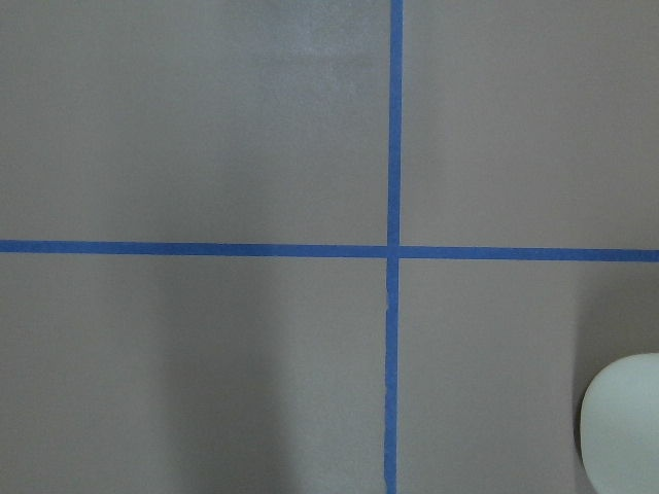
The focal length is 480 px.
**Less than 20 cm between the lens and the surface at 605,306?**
no

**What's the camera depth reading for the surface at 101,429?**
37.5 cm

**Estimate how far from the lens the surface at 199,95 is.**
38.6 cm

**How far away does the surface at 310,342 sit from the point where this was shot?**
38.1 cm

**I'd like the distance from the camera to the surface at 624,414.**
36.4 cm

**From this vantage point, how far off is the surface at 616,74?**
39.4 cm

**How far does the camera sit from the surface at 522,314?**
38.6 cm

